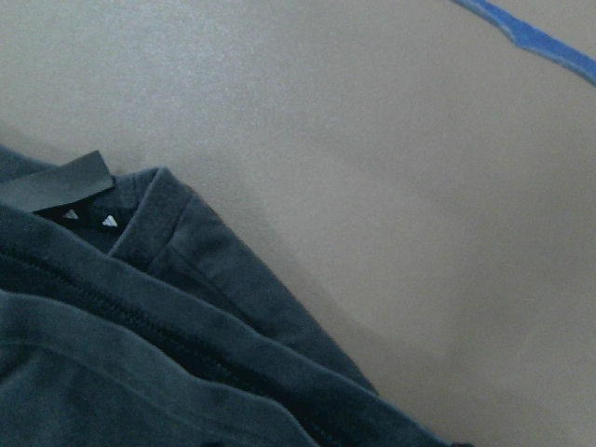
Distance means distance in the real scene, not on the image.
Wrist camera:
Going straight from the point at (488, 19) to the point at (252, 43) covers 3.6 inches.
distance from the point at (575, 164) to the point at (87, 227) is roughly 7.4 inches
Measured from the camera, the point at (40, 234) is 6.6 inches away.
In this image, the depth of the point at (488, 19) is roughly 6.4 inches.
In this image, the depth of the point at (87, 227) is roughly 6.8 inches.
